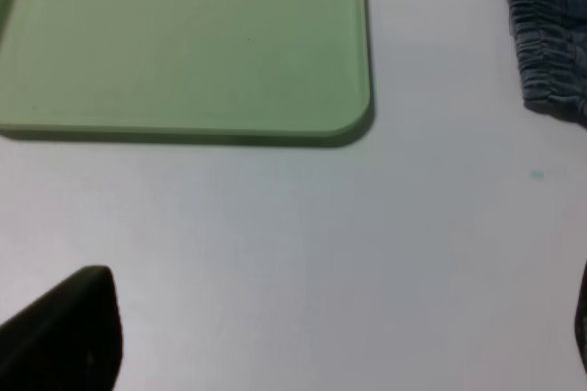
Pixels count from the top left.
Of the two upright gridlines in a rule-of-thirds overlay, which one, left or right, is closer to the tray at [191, 22]? Answer in JSON. -> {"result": "left"}
Which side, left or right, should the arm veer to avoid clipping the tray at [191, 22]? Answer in JSON. -> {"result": "right"}
